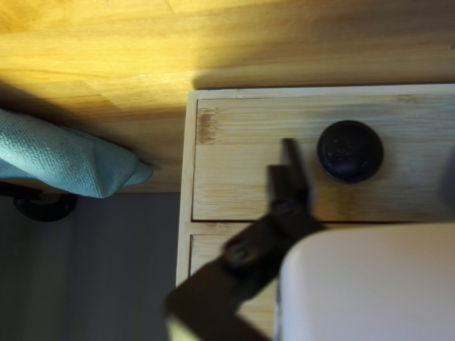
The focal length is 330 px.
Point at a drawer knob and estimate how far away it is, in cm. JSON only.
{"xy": [349, 151], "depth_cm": 15.8}
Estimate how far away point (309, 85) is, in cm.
19.5
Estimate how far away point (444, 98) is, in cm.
18.0
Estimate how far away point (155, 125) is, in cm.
26.6
